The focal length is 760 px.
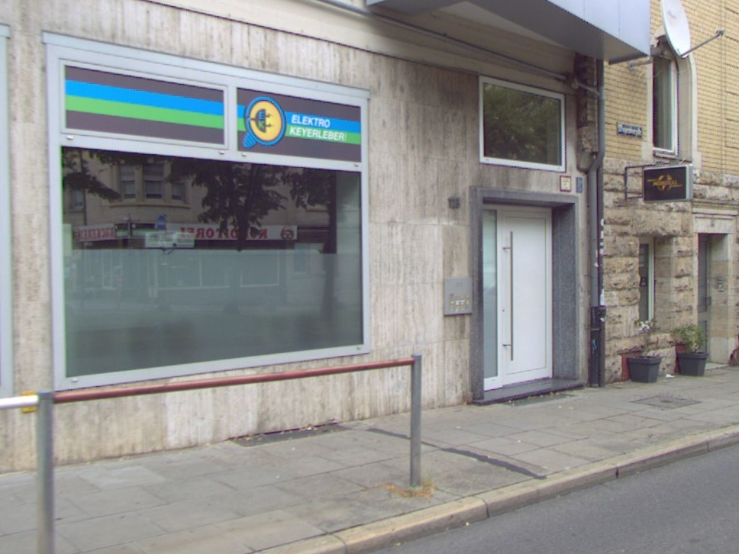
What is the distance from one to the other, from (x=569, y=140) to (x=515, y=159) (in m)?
1.16

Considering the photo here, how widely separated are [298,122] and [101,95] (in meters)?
1.91

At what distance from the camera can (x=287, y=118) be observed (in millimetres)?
7142

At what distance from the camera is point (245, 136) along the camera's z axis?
690 centimetres

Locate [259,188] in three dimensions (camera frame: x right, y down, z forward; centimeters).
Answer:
(-155, -120, 1068)

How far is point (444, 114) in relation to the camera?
338 inches

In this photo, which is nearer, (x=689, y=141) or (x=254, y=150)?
(x=254, y=150)

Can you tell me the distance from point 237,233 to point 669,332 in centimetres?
686

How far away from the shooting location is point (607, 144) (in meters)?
10.2

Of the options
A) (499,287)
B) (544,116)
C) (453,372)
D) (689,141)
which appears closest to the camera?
(453,372)

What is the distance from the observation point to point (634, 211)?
11.2 m

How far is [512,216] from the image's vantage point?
9.86 m

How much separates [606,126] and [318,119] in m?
4.75

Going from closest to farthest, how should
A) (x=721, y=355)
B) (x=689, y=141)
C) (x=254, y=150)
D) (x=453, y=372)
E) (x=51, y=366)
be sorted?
(x=51, y=366)
(x=254, y=150)
(x=453, y=372)
(x=689, y=141)
(x=721, y=355)

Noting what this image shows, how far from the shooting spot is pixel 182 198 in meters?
12.5

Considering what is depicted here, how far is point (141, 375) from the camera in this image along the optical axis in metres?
6.21

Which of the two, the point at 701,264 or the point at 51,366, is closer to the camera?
the point at 51,366

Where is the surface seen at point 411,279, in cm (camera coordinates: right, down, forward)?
(46, 3, 829)

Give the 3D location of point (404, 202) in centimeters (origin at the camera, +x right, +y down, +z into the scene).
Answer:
(37, -78, 822)

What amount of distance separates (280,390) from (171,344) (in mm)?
1192

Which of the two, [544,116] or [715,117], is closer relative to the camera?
[544,116]

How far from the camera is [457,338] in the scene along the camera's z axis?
28.8 ft

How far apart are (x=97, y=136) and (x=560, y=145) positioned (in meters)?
6.38
